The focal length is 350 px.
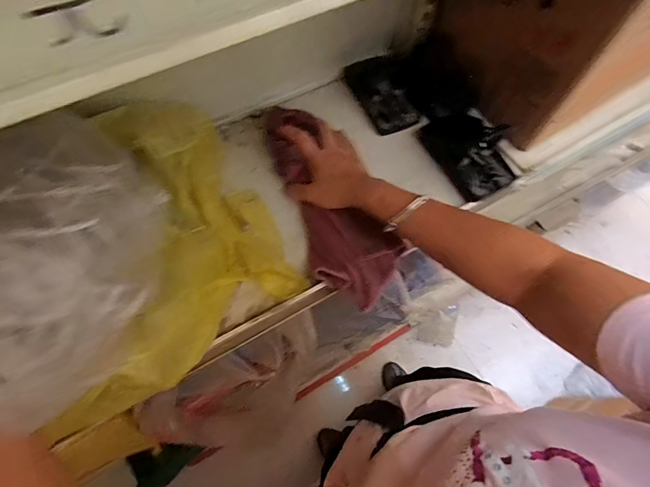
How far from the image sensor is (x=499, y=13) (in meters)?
0.46

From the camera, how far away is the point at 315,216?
45.4 cm

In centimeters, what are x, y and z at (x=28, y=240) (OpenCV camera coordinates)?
(-20.4, -0.2, 24.2)

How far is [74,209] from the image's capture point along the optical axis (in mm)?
269

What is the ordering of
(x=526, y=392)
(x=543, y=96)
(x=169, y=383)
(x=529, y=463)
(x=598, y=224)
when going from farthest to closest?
(x=598, y=224) > (x=526, y=392) > (x=543, y=96) > (x=169, y=383) > (x=529, y=463)

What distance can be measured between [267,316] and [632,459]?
1.058 feet

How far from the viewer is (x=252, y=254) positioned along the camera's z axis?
1.446ft

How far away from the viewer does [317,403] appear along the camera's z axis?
138.6cm

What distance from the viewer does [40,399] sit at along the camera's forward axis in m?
0.26

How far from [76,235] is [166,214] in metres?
0.11

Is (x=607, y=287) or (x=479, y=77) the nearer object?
(x=607, y=287)

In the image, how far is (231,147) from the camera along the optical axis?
51.7cm

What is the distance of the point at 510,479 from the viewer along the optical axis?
0.22 meters

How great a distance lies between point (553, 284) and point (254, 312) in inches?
12.23

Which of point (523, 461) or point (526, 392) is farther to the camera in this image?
point (526, 392)

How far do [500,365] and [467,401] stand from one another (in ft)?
3.48

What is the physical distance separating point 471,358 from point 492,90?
116.9 cm

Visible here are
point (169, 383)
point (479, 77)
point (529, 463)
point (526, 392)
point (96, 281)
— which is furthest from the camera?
point (526, 392)

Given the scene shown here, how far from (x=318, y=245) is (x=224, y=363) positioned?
350 millimetres

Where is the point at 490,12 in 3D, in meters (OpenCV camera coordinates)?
(0.219, -0.306, 0.465)

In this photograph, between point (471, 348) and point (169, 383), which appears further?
point (471, 348)

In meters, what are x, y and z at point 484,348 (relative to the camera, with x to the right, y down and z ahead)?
(0.624, 0.412, 1.377)

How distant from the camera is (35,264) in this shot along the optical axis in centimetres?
24.3
